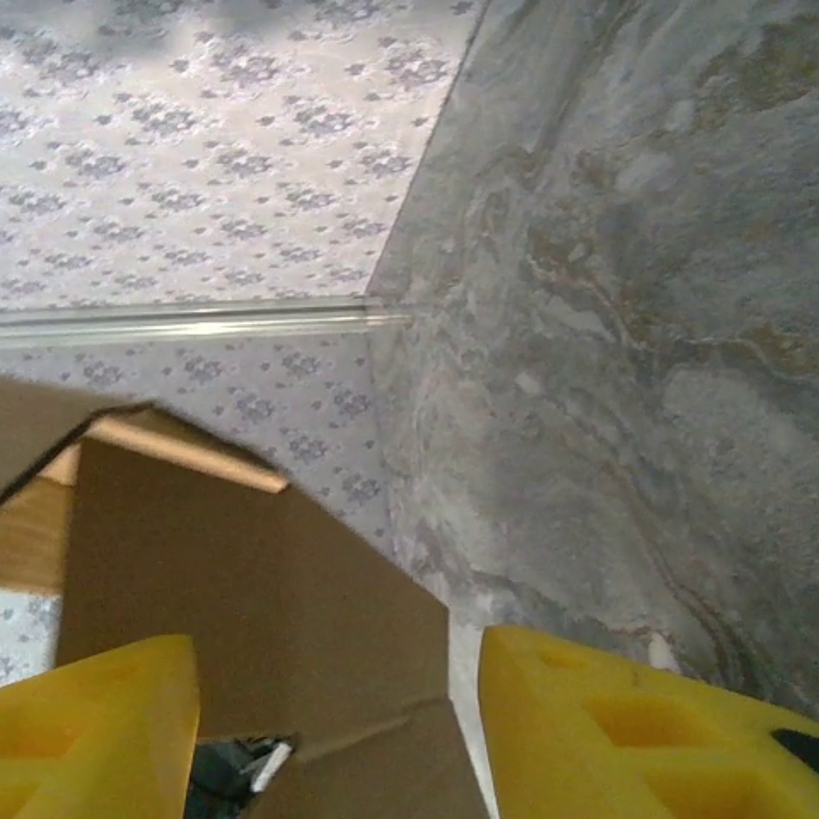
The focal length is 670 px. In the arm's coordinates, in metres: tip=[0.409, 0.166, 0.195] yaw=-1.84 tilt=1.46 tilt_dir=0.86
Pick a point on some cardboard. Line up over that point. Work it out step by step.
Cardboard: at (319, 644)
Where the gripper would land: right of the image
Offset right in the image ~ -0.072 m
Offset up in the image ~ -0.023 m
Image right, in the arm's axes = (cos(yaw), sin(yaw)) = (cos(-1.84), sin(-1.84)) = (-0.266, -0.964)
Image up, in the arm's axes = (-sin(yaw), cos(yaw)) = (0.964, -0.266)
Move = offset right * image right + offset up * image up = -0.072 * (-0.266, -0.964) + (-0.023) * (0.964, -0.266) = (-0.003, 0.076) m
Target = tip + move = (0.409, 0.166) + (-0.003, 0.076) = (0.406, 0.242) m
Length of the move = sqrt((-0.003)**2 + 0.076**2) = 0.076 m
Lined up already (within 0.02 m)? 0.076 >= 0.02, so no
